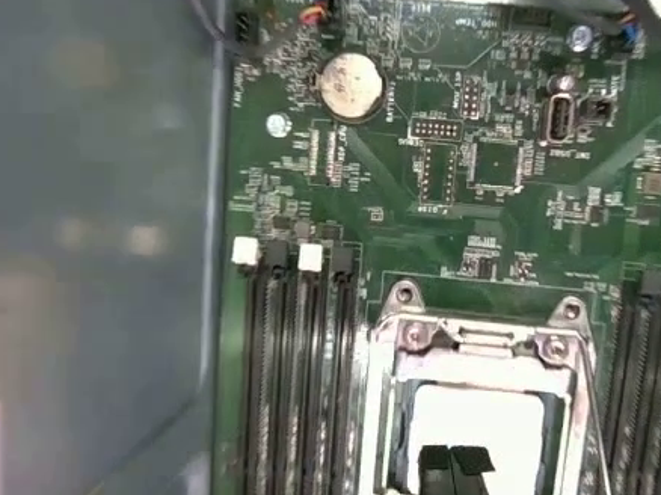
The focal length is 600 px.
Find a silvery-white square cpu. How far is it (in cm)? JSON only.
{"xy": [479, 421], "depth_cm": 20.0}
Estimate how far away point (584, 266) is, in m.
0.201
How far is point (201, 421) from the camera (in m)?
0.205
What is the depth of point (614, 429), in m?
0.205
